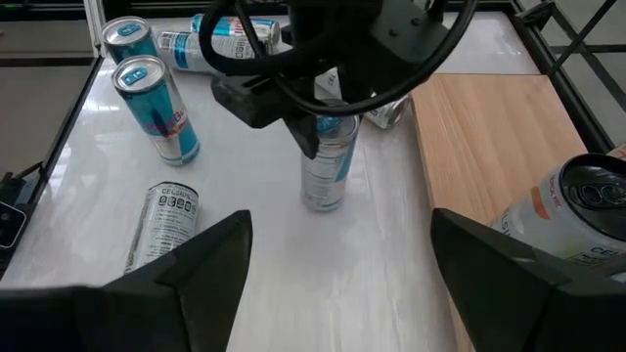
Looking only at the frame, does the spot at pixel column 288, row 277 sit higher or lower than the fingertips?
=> Lower
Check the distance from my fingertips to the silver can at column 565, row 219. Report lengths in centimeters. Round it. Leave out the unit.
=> 14
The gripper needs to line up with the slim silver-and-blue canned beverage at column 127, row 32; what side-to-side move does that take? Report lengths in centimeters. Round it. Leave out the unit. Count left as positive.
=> 22
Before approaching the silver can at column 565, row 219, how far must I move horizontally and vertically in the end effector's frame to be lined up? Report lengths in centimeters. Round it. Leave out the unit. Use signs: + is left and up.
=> (-13, -3)
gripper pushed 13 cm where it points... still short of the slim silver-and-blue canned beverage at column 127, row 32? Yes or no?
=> Yes
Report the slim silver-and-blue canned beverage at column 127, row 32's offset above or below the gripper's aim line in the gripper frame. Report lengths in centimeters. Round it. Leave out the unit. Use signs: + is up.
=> 8
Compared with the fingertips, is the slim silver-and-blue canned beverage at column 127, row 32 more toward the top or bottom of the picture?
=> Top
